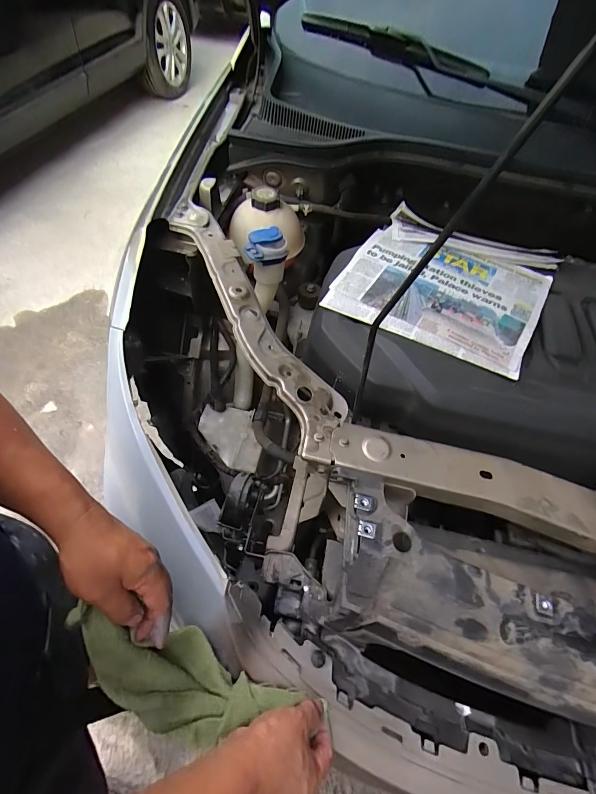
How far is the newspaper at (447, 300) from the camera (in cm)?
66.8
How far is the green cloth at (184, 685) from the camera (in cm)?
41.0
